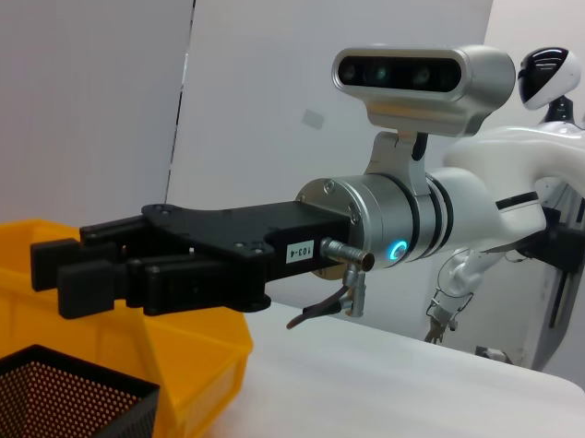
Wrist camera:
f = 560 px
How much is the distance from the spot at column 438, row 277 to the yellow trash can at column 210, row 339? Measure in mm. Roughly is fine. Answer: A string stretched from the spot at column 438, row 277 to the yellow trash can at column 210, row 339 would measure 1680mm.
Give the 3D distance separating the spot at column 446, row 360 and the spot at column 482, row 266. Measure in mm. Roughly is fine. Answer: The distance from the spot at column 446, row 360 to the spot at column 482, row 266 is 1247mm.
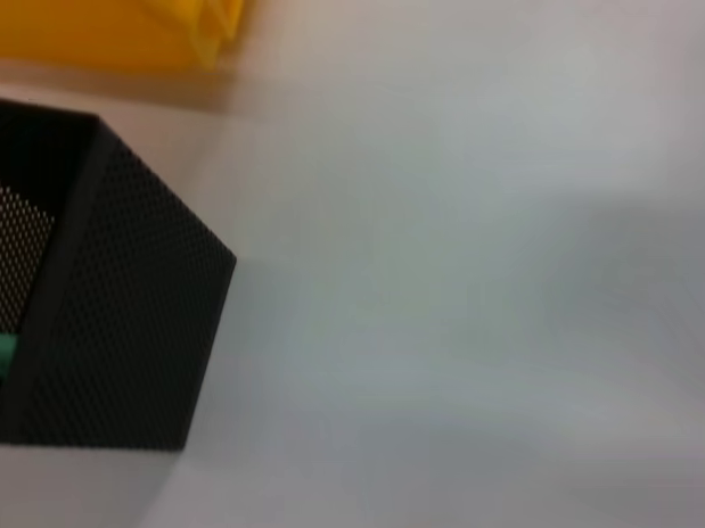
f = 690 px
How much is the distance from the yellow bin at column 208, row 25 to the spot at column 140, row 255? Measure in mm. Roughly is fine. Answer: A string stretched from the yellow bin at column 208, row 25 to the spot at column 140, row 255 would measure 97mm.
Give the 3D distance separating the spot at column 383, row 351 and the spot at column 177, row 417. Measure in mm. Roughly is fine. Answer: The distance from the spot at column 383, row 351 to the spot at column 177, row 417 is 72mm.
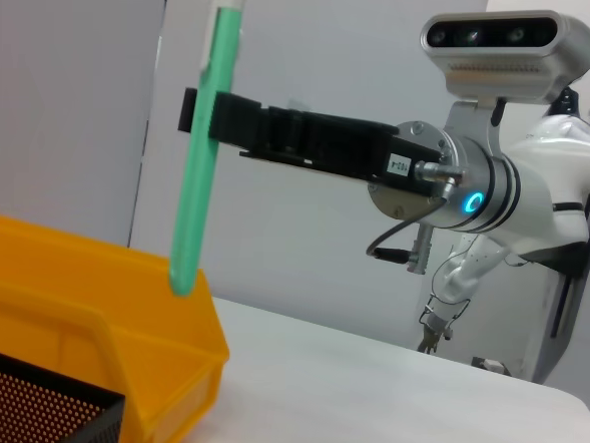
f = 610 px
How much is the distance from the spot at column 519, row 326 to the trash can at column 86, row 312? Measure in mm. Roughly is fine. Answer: A string stretched from the spot at column 519, row 326 to the trash can at column 86, row 312 would measure 2413mm.
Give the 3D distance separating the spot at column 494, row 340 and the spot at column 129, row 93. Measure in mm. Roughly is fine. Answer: The distance from the spot at column 494, row 340 to the spot at column 129, row 93 is 2109mm.
